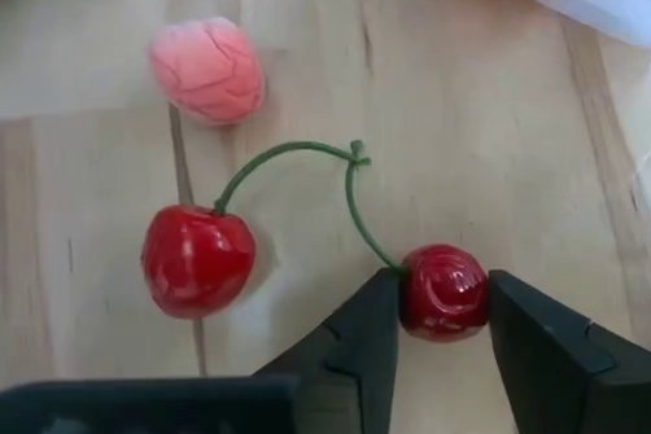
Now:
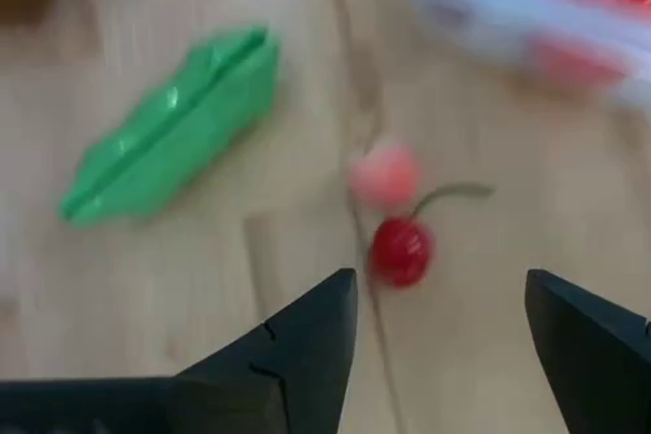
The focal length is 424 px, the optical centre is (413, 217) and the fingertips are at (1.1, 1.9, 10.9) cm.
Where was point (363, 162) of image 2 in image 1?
[163, 39]
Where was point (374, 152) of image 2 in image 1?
[181, 27]
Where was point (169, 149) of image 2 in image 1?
out of view
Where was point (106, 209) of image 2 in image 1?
out of view
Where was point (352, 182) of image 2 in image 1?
[156, 75]
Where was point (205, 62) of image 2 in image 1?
out of view
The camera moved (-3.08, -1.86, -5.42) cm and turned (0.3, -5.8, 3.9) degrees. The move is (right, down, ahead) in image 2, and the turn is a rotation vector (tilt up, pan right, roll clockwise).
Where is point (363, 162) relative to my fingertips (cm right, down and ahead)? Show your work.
Match in image 1: (163, 39)
Lens distortion: small
With the camera's turn undone = (163, 39) rotated by (-0.3, 5.8, -3.9) degrees = (208, 66)
Parallax in x = 208 − 363 = -155 px
Pixels from centre = 208 − 413 = -205 px
Depth = (focal length × move right − pixels from centre × move ahead) ÷ parallax = (424 × (-3.08) − (-205) × (-5.42)) ÷ (-155) = (-1305.92 − 1111.1) ÷ (-155) = -2417.02 ÷ (-155) = 15.6 cm
Right of the camera = (x − centre x) × depth ÷ focal length = (363 − 413) × 15.6 ÷ 424 = -1.8 cm
Down from the camera = (y − centre y) × depth ÷ focal length = (162 − 217) × 15.6 ÷ 424 = -2.0 cm
Offset = (right, down, depth) − fingertips = (-1.8, -2.0, 15.6) − (1.1, 1.9, 10.9) = (-2.9, -3.9, 4.7) cm
Between the fingers? no
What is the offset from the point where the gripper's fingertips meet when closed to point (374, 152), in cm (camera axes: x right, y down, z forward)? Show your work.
Match in image 1: (181, 27)
Lens distortion: small
With the camera's turn undone = (181, 27) rotated by (-0.3, 5.8, -3.9) degrees = (223, 53)
Parallax in x = 223 − 374 = -151 px
Pixels from centre = 223 − 413 = -190 px
Depth = (focal length × move right − pixels from centre × move ahead) ÷ parallax = (424 × (-3.08) − (-190) × (-5.42)) ÷ (-151) = (-1305.92 − 1029.8) ÷ (-151) = -2335.72 ÷ (-151) = 15.5 cm
Right of the camera = (x − centre x) × depth ÷ focal length = (374 − 413) × 15.5 ÷ 424 = -1.4 cm
Down from the camera = (y − centre y) × depth ÷ focal length = (152 − 217) × 15.5 ÷ 424 = -2.4 cm
Offset = (right, down, depth) − fingertips = (-1.4, -2.4, 15.5) − (1.1, 1.9, 10.9) = (-2.5, -4.3, 4.6) cm
Between the fingers? no
